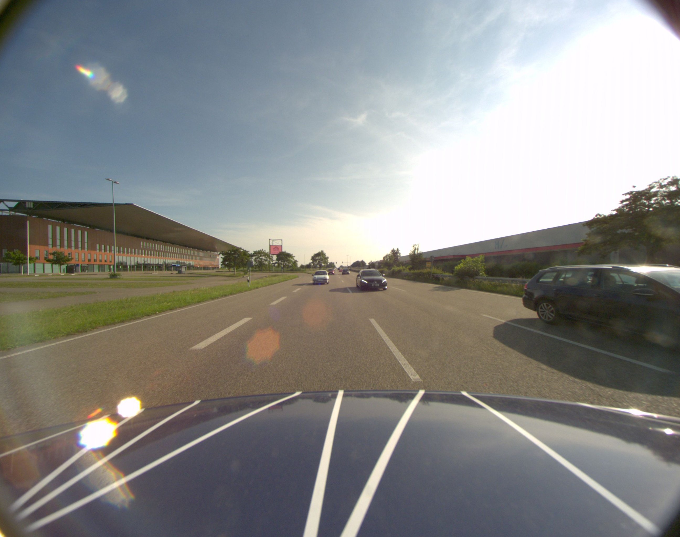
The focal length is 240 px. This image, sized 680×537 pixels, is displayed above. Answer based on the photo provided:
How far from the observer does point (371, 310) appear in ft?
30.4

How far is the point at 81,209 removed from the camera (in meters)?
71.9

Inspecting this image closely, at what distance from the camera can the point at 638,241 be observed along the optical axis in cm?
2311

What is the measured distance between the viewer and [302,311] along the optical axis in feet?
31.5

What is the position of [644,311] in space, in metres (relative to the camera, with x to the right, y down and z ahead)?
(5.81, 0.77, 4.58)

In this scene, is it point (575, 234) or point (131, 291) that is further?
point (575, 234)

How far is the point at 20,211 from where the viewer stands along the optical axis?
6831cm

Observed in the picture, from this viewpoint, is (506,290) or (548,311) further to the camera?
(506,290)

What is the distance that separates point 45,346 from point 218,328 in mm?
3599

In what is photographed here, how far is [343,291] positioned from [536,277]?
1160 cm

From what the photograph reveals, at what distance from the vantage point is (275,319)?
26.7 ft

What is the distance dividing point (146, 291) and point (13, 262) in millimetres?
62655

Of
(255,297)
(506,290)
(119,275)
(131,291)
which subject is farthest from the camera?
(119,275)

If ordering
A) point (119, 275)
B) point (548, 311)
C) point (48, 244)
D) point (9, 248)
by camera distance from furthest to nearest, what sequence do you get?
1. point (48, 244)
2. point (9, 248)
3. point (119, 275)
4. point (548, 311)

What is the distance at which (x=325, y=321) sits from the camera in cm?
762

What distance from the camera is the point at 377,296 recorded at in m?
14.0

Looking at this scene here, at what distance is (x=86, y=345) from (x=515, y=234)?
220 ft

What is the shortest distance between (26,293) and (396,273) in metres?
40.9

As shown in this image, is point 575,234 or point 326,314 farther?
point 575,234

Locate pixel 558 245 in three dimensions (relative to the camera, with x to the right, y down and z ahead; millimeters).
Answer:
(39661, -4646, 43527)

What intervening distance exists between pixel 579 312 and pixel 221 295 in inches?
617

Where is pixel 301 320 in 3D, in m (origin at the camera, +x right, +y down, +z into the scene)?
(-1.32, 1.63, 7.84)

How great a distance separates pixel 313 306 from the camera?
419 inches
